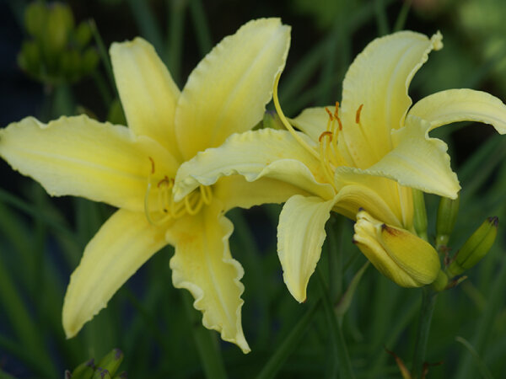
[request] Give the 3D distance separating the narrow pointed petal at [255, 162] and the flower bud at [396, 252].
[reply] 86 millimetres
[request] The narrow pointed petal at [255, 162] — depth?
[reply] 492 millimetres
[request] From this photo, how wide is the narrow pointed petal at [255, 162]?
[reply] 25 millimetres
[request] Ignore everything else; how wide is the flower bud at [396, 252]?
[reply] 23 millimetres
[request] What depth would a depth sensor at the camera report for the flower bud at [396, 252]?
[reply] 458 millimetres
